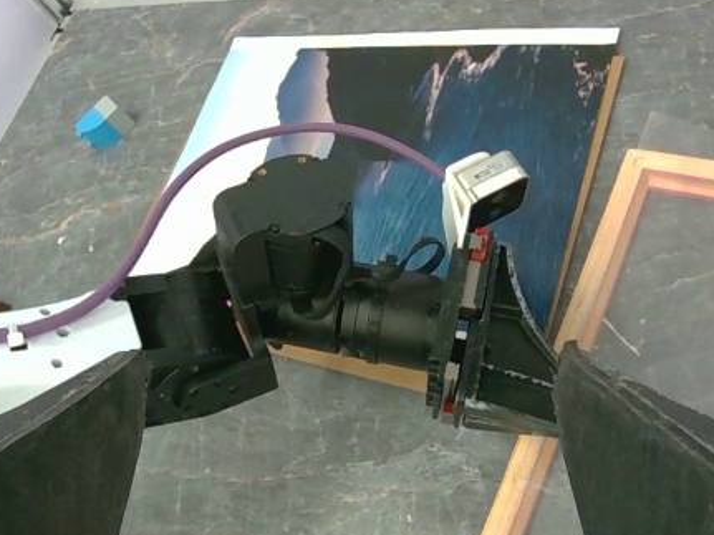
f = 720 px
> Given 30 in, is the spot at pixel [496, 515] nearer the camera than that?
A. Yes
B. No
A
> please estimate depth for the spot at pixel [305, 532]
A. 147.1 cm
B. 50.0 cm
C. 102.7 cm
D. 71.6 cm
B
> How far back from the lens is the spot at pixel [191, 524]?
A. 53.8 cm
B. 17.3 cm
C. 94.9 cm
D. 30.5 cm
A
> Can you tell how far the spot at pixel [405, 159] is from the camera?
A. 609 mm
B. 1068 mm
A
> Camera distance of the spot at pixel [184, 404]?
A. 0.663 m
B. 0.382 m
B
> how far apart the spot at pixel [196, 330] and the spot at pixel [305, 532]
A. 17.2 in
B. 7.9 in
B
